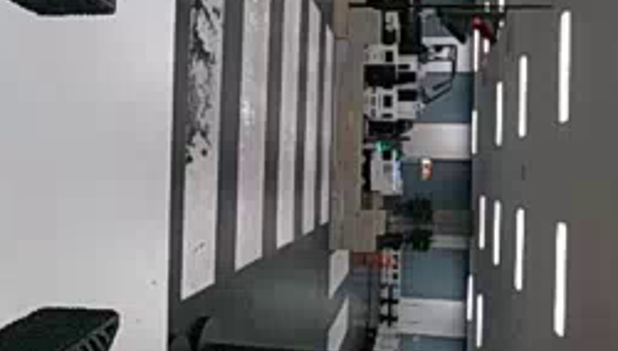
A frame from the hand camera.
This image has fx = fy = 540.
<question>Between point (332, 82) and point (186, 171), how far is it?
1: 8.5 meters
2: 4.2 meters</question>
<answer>2</answer>
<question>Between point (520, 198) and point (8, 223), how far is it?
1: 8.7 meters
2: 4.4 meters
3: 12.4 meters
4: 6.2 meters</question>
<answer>1</answer>
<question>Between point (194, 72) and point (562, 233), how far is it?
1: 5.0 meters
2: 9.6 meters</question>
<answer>1</answer>
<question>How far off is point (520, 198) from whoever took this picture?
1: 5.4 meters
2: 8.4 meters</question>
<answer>2</answer>
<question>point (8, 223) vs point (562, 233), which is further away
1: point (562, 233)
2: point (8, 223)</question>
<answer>1</answer>
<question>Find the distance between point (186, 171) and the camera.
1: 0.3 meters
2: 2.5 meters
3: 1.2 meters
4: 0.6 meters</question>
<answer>2</answer>
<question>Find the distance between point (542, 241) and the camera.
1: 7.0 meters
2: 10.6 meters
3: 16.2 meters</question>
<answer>1</answer>
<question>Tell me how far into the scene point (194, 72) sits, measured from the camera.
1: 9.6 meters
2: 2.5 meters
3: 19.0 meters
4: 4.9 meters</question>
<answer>2</answer>
